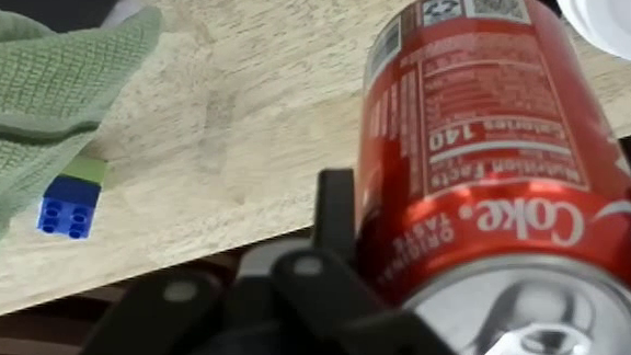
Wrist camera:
Tell me: the can at (492, 132) or the point at (191, 29), which is nearer the camera?

The can at (492, 132)

For this image, determine the depth of the point at (2, 18). A rough figure will do. Say it as you would aloud.

Twenty-four centimetres

depth of the point at (29, 168)
A rough figure will do. Say it as you would aloud.

Twenty-six centimetres

